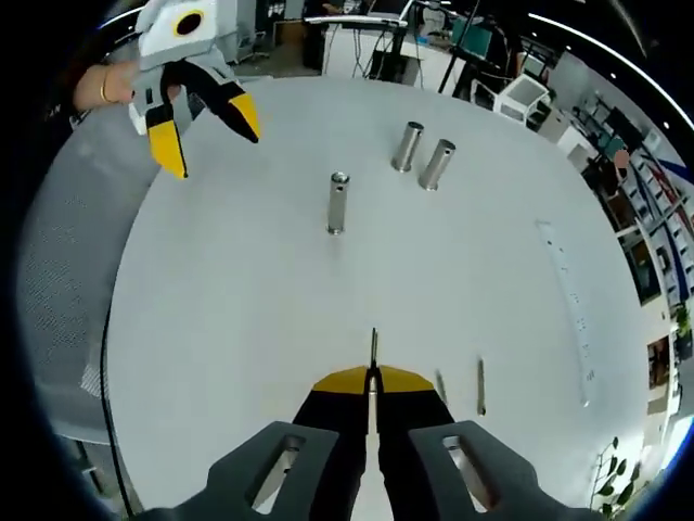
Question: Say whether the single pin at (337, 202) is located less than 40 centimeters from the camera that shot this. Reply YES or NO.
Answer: YES

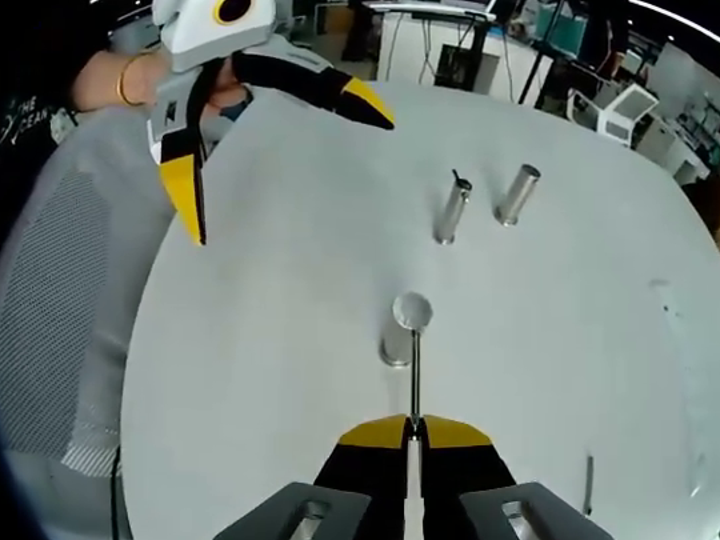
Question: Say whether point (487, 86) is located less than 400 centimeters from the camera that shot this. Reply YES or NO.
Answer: YES

